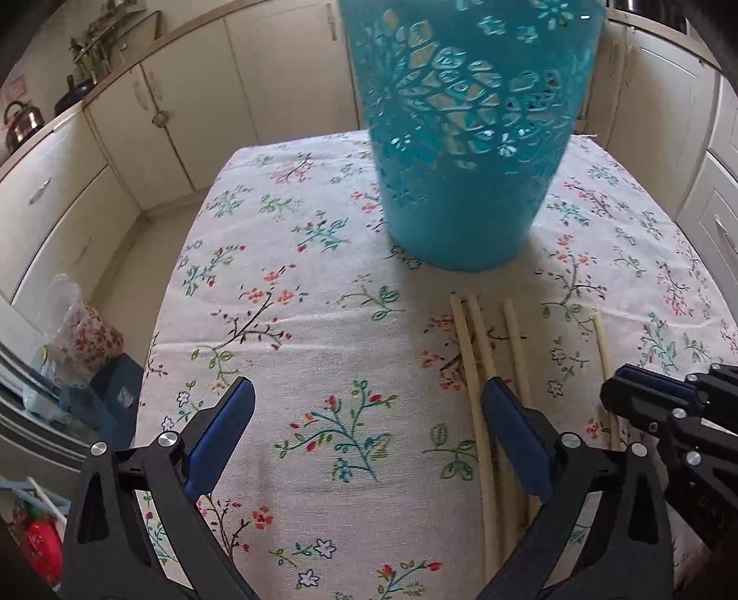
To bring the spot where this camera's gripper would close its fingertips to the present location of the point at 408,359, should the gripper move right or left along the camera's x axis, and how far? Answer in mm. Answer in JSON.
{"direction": "right", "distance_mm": 20}

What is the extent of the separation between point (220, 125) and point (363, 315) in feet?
3.48

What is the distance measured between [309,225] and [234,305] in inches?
3.04

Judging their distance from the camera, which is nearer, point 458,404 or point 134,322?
point 458,404

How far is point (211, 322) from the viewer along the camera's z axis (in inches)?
6.03

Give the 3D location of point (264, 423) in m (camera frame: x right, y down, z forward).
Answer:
(-0.048, 0.058, 0.117)

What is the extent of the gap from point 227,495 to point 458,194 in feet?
0.57

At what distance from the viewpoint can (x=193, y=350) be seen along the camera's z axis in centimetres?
14.3

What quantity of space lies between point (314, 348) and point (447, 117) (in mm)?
119

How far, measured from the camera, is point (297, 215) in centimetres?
20.3

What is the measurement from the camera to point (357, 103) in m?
0.80

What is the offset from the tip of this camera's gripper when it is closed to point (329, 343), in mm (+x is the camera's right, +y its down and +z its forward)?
(-18, -13, 10)

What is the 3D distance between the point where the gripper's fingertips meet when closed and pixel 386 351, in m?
0.01

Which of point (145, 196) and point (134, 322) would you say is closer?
point (134, 322)

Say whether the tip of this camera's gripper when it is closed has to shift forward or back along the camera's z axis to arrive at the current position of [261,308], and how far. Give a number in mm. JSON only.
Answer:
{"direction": "forward", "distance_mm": 26}

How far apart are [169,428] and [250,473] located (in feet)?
0.18

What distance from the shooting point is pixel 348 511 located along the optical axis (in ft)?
0.30

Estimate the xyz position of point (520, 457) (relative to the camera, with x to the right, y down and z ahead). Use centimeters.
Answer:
(5.0, 5.1, 7.2)

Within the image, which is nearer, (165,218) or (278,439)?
(278,439)

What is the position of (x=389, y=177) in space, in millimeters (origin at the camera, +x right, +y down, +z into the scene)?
(12, -62, 135)

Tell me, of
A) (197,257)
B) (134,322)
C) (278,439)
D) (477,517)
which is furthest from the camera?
(134,322)

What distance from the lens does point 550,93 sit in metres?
0.06

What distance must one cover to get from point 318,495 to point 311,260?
0.13 meters

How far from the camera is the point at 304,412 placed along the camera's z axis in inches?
4.73

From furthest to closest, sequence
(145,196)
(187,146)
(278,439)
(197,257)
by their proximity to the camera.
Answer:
1. (145,196)
2. (187,146)
3. (197,257)
4. (278,439)

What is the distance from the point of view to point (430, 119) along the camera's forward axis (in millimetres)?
90

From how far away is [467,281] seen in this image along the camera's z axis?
0.16 meters
